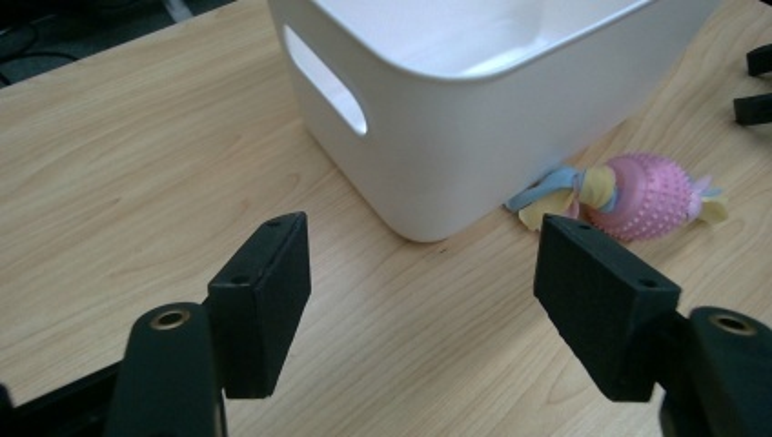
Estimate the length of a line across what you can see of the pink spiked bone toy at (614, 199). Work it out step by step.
Physical size ≈ 5.0 cm
Edge pixels: (607, 162), (623, 238)
Size in the image = √((623 − 607)² + (238 − 162)²) = 78 px
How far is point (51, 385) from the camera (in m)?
0.22
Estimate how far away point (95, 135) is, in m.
0.32
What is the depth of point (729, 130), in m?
0.33
